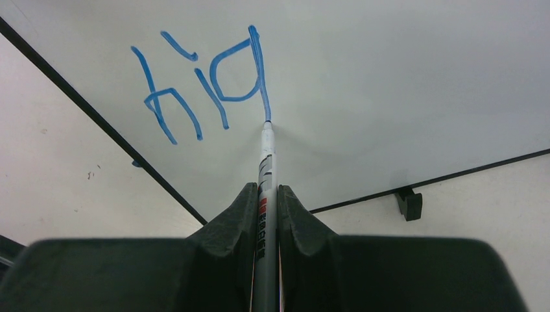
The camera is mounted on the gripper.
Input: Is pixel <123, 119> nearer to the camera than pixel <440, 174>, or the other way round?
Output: pixel <123, 119>
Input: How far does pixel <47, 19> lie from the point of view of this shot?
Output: ~4.6 in
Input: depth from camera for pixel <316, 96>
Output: ~6.5 in
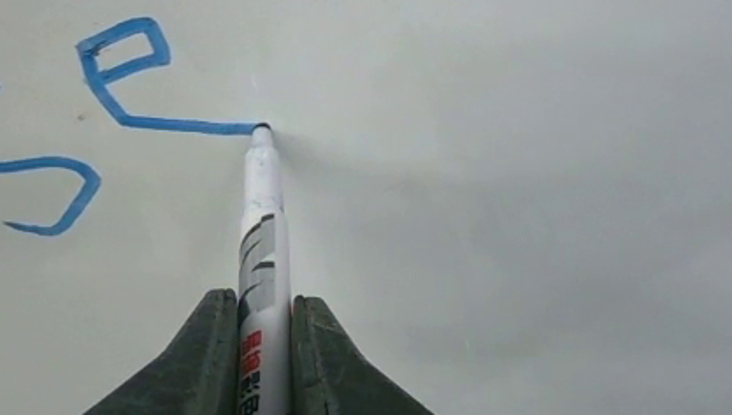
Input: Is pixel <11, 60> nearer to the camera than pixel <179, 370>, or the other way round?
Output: pixel <179, 370>
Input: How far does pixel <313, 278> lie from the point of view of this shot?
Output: ~8.2 in
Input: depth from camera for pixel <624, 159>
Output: ~8.1 in
